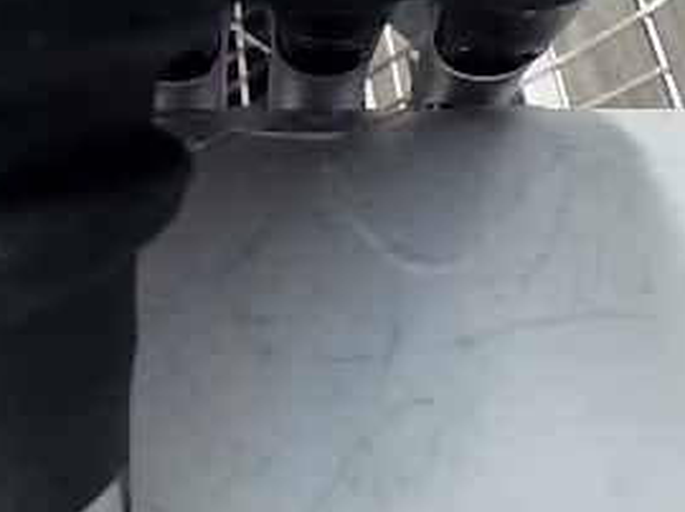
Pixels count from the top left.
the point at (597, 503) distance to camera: 9.5 centimetres
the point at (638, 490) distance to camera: 9.7 centimetres
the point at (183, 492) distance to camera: 8.1 centimetres
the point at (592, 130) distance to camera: 11.0 centimetres
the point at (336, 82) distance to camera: 14.2 centimetres
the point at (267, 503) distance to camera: 8.4 centimetres
